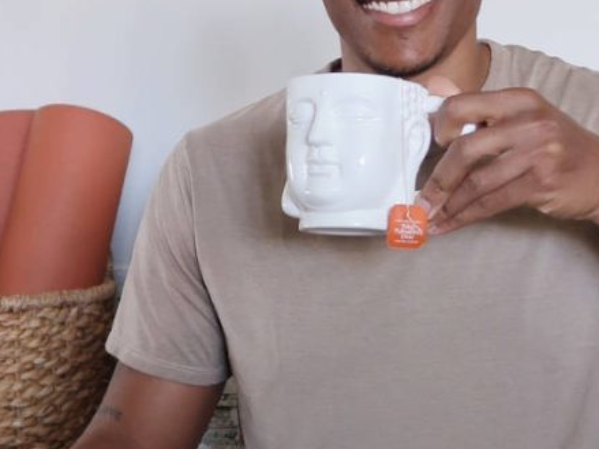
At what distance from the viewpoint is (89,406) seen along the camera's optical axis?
192 centimetres

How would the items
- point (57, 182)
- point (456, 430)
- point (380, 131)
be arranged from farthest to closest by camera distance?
point (57, 182) > point (456, 430) > point (380, 131)

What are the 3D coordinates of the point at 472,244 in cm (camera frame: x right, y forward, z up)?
(16, 118, -2)

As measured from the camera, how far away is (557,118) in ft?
3.09

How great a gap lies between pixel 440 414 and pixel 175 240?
1.05ft

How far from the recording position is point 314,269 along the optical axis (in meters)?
1.21

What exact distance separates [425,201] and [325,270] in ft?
0.91

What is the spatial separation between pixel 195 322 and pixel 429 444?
0.88 ft

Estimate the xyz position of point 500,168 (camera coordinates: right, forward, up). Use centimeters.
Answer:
(15, 93, 4)

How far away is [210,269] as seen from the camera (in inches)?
49.4

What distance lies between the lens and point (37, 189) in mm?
1878

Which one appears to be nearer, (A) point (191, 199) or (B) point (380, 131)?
(B) point (380, 131)

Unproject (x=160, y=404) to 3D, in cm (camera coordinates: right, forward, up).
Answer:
(-14, 128, -18)

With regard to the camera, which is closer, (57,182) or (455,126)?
(455,126)

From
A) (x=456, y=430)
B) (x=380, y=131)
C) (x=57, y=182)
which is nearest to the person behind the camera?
(x=380, y=131)

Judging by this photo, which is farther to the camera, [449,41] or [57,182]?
[57,182]

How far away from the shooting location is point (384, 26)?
1.20m

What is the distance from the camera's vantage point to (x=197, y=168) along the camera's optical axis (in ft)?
4.27

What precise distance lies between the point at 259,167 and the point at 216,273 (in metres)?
0.12

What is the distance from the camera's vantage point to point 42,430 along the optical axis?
6.06 feet

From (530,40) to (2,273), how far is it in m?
0.97

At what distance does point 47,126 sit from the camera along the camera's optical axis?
189 cm

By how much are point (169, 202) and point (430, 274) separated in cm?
29
